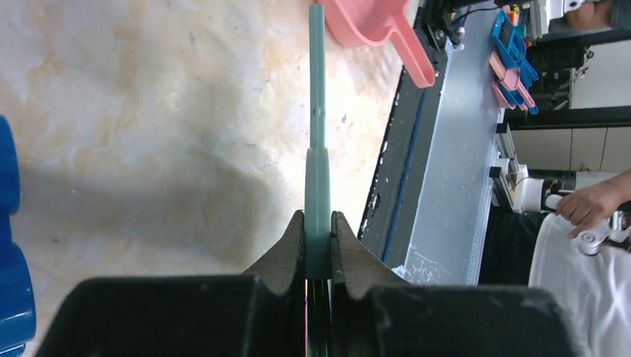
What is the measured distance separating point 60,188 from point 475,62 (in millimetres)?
696

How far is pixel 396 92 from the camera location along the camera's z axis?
391mm

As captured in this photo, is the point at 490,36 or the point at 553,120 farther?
the point at 553,120

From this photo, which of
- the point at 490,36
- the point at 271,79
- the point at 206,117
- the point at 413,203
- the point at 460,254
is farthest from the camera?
the point at 490,36

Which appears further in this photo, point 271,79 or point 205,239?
point 271,79

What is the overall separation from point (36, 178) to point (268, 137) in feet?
0.430

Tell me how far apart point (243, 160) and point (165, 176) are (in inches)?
2.12

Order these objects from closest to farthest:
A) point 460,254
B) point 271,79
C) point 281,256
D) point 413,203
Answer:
point 281,256
point 271,79
point 413,203
point 460,254

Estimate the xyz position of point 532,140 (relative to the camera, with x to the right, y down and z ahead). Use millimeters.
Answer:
(2764, -491, 4163)

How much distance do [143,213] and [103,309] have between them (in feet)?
0.499

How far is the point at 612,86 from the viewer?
14.100ft

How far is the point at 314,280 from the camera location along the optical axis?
11.1 cm

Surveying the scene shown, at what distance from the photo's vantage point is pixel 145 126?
0.165 meters

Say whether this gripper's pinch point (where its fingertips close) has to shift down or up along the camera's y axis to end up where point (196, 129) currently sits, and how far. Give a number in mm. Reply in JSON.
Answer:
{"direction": "up", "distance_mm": 48}

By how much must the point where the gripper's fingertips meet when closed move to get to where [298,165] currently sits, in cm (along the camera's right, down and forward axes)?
(-1.8, -3.0, 11.0)

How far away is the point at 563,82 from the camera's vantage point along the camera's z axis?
4836 millimetres

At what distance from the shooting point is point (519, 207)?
3.182ft

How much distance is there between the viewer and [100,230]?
152mm

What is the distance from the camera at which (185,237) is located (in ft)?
0.610

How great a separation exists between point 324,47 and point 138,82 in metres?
0.096

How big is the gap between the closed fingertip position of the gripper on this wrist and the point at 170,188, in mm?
89

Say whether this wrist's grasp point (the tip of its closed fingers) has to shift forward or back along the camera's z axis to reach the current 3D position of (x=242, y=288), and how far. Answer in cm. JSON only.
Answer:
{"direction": "back", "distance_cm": 11.1}

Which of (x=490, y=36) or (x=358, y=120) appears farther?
(x=490, y=36)

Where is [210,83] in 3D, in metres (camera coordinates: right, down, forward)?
(-0.066, -0.057, 0.192)

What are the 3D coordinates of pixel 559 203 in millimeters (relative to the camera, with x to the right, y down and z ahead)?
(642, 67, 854)

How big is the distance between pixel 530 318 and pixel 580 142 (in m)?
5.073

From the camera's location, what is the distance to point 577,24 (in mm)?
1331
